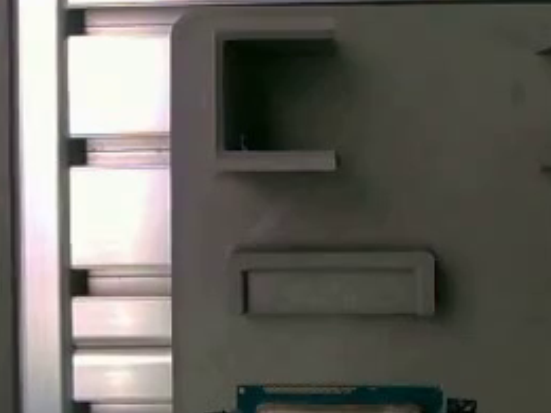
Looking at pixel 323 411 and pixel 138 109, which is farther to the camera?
pixel 138 109

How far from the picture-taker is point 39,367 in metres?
0.26

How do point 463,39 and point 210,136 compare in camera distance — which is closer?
point 210,136

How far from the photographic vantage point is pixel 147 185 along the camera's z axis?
25.7 cm

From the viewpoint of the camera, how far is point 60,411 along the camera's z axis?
0.26 m

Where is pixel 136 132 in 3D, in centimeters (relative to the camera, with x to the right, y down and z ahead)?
(-4.2, -2.3, 25.6)

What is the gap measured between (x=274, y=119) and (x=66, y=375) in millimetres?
101

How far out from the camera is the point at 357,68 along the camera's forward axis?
0.24 m

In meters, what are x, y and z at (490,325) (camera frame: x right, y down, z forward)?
(0.063, 0.034, 0.249)

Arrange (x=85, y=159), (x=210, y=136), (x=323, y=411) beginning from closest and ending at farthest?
(x=323, y=411), (x=210, y=136), (x=85, y=159)

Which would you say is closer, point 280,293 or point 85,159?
point 280,293

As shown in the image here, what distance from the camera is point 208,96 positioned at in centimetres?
20.8

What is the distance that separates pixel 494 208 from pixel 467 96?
3.4cm

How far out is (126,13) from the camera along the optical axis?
0.26 meters

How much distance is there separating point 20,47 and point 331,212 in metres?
0.11

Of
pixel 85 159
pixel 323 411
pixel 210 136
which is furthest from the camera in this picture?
pixel 85 159

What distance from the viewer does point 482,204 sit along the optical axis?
24.6 centimetres

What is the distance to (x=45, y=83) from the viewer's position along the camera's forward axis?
255 millimetres

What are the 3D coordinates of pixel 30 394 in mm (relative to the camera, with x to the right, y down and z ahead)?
(-75, 57, 264)

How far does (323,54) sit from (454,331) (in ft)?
0.29

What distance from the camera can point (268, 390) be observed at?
15.6 centimetres

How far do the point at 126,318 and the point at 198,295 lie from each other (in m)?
0.03
